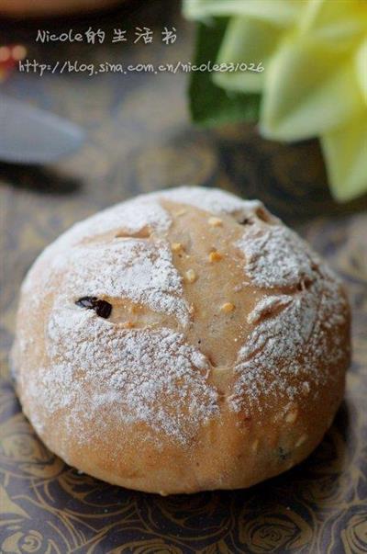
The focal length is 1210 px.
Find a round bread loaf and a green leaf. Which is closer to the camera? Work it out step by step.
Round bread loaf: at (183, 344), depth: about 44.4 cm
Green leaf: at (211, 94), depth: about 59.8 cm
Depths: 44.4 < 59.8
Answer: round bread loaf
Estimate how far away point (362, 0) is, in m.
0.52
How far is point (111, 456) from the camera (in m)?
0.44
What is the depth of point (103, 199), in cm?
60.4
